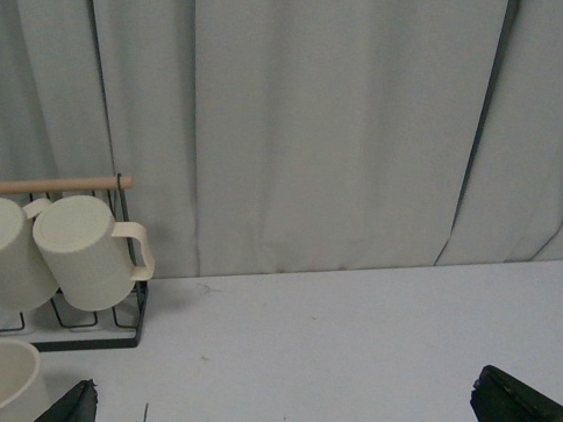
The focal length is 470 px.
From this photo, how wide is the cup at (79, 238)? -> 9.7 cm.
